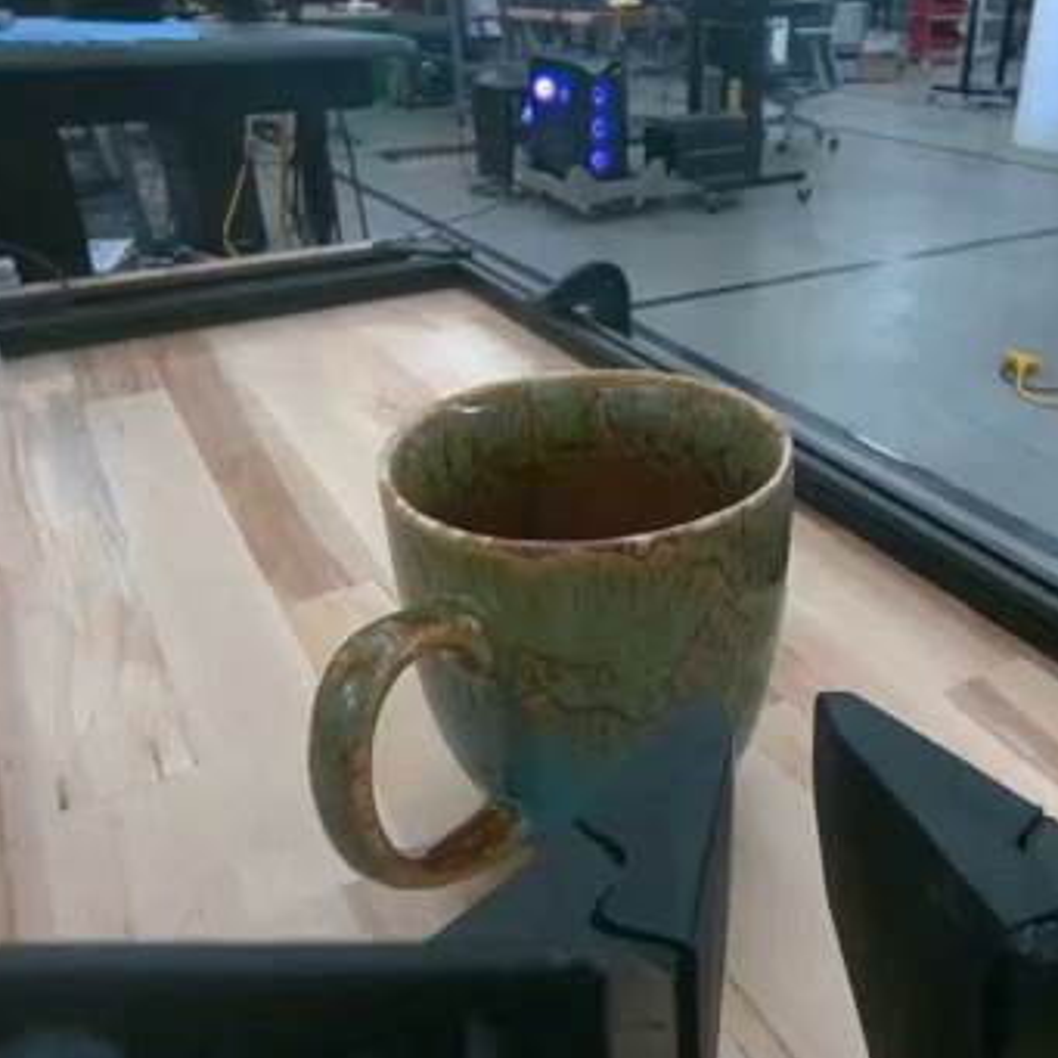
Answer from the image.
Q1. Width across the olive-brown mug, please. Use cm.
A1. Maybe 9.1cm.

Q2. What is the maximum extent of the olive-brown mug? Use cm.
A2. It's 13.6cm long.

